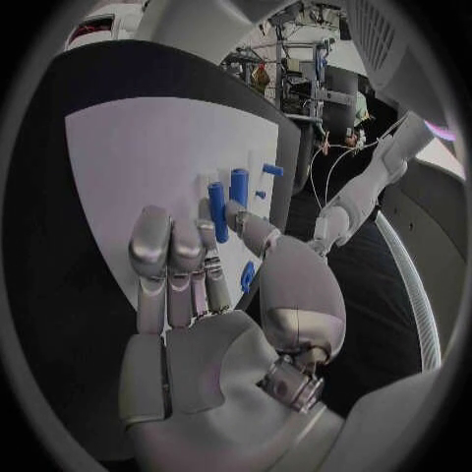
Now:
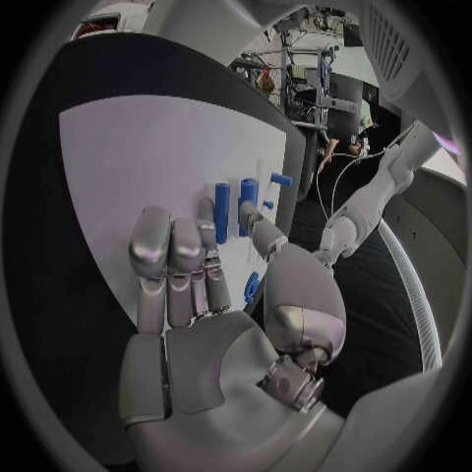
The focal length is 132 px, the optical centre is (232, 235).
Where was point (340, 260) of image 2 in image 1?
[334, 249]
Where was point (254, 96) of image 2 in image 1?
[246, 92]
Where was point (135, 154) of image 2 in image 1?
[136, 151]
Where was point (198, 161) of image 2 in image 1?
[193, 156]
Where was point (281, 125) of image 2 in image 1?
[274, 118]
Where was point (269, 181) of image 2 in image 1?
[262, 171]
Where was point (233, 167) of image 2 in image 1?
[226, 160]
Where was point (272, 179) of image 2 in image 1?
[265, 169]
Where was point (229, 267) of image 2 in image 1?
[225, 256]
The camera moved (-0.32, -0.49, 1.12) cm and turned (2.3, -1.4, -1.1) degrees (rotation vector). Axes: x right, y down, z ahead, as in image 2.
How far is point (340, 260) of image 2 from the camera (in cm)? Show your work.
In image 1: (334, 249)
Lens distortion: too large to triangulate
Depth ≈ 129.9 cm
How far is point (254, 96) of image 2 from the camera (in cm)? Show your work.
In image 1: (246, 92)
Lens distortion: too large to triangulate
Depth ≈ 14.9 cm
